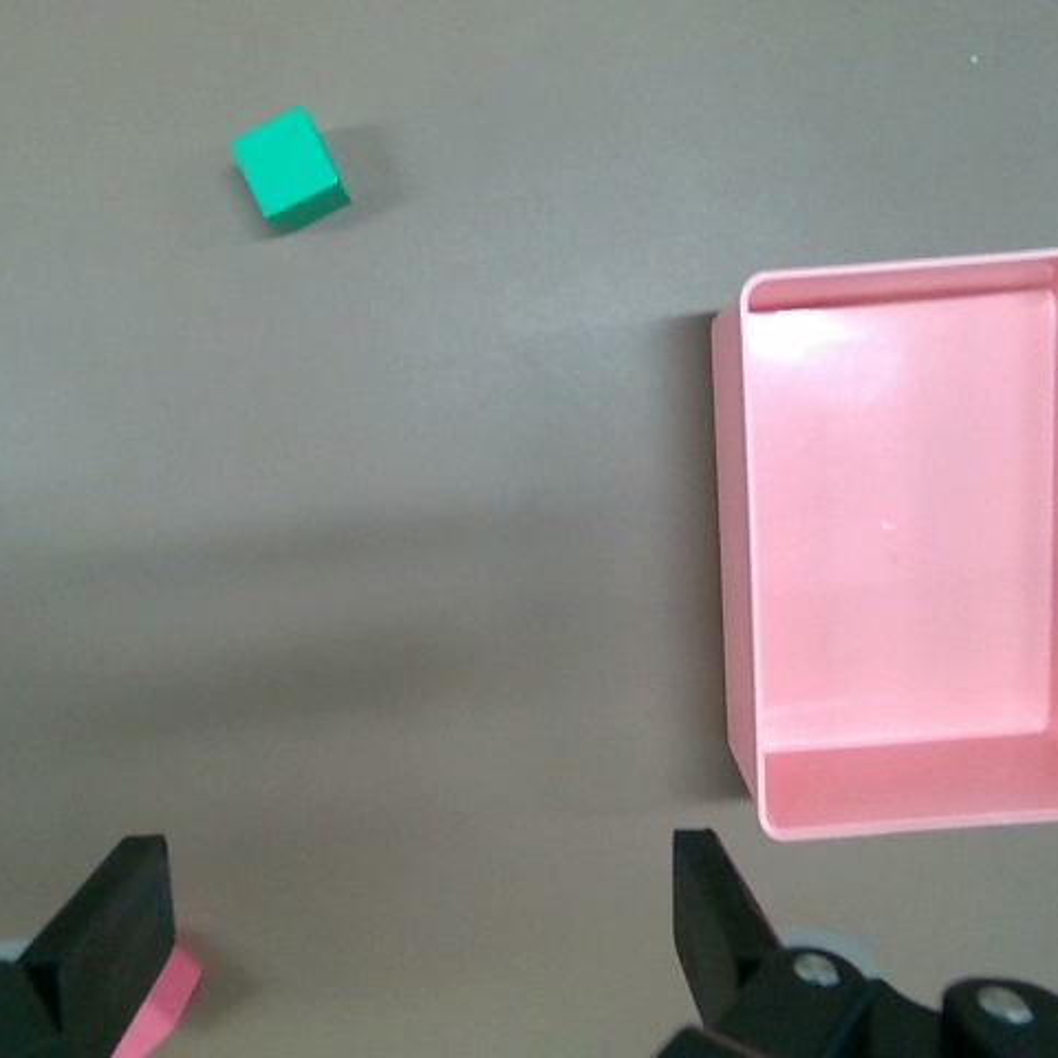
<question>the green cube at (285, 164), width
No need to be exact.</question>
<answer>About 49 millimetres</answer>
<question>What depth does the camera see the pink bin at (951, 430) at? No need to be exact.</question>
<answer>About 561 millimetres</answer>
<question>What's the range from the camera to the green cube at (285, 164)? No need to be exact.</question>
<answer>About 499 millimetres</answer>
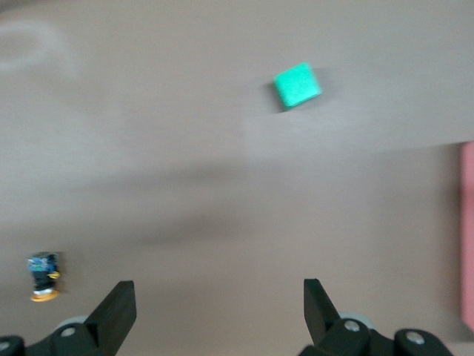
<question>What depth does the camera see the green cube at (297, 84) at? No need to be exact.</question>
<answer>About 411 millimetres</answer>
